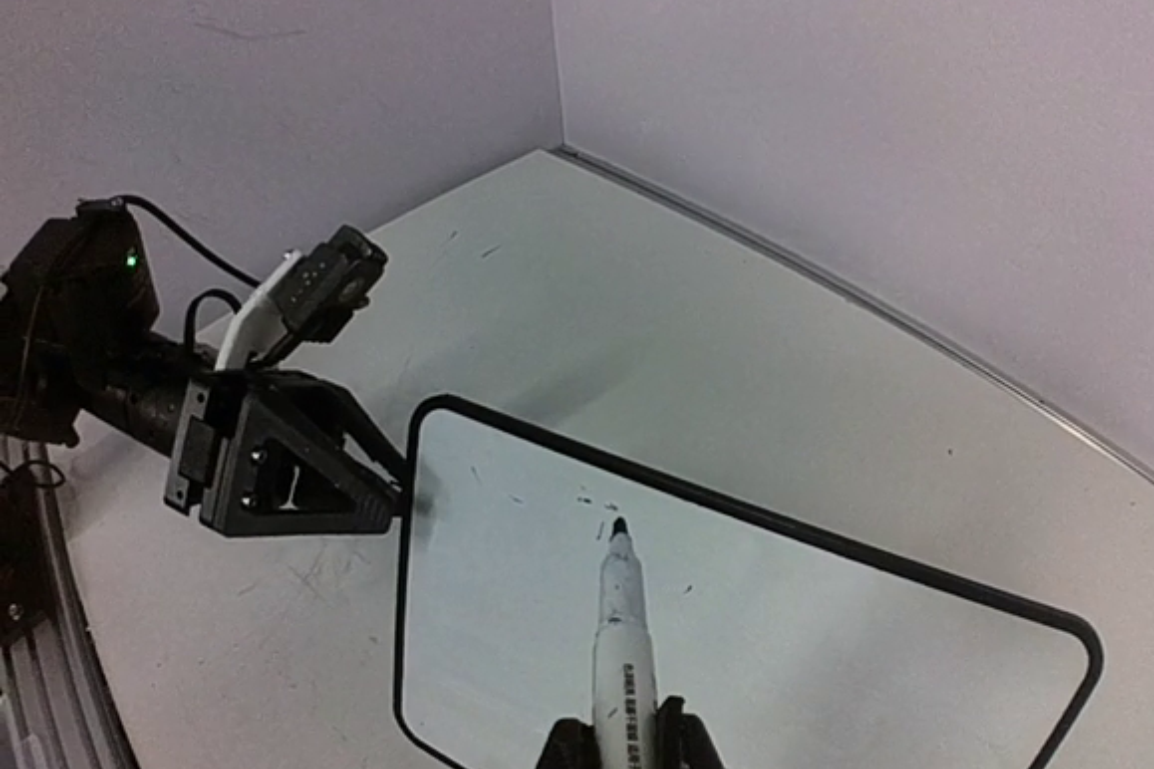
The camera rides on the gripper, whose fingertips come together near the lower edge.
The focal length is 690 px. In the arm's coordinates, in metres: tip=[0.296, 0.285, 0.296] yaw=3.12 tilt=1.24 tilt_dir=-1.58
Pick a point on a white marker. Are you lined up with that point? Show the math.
White marker: pixel (622, 644)
Going straight down, the gripper lands at: (638, 747)
Error right in the image ≈ -0.002 m
Error up in the image ≈ 0.017 m
Image right, in the arm's axes = (cos(yaw), sin(yaw)) = (cos(3.12), sin(3.12)) = (-1.000, 0.022)
Image up, in the arm's axes = (-sin(yaw), cos(yaw)) = (-0.022, -1.000)
Move = error right · image right + error up · image up = -0.002 · (-1.000, 0.022) + 0.017 · (-0.022, -1.000) = (0.002, -0.017) m
New position = tip + move = (0.296, 0.285) + (0.002, -0.017) = (0.298, 0.268) m
Length of the move = √(0.002² + (-0.017)²) = 0.017 m
Lined up (within 0.02 m)? 0.017 < 0.02, so yes
